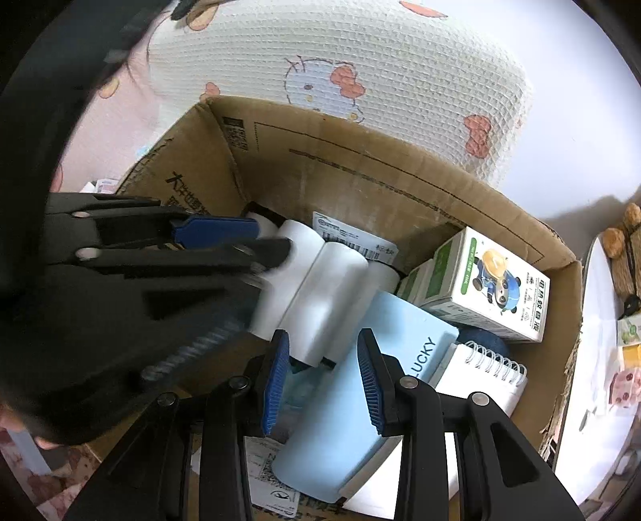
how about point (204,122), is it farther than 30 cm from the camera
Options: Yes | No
No

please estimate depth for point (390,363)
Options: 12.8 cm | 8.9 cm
8.9 cm

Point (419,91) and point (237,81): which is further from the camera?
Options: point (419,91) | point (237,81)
point (237,81)

